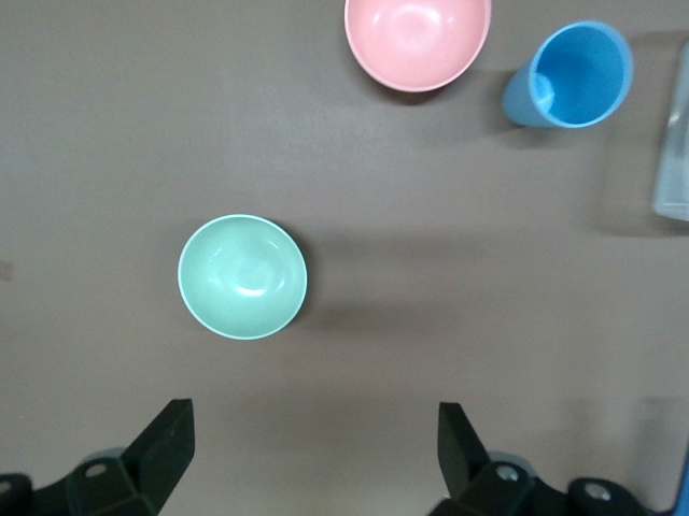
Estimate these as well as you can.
### Q: how far are the fingertips from the blue cup @ (575, 81) (inches)? Number only.
15.9

### lateral offset of the pink bowl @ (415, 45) from the gripper fingers (inches)? Number only. Count left as positive.
-3.3

### fingertips to the pink bowl, forward component along the gripper's axis only (inches)? Number only.
11.4

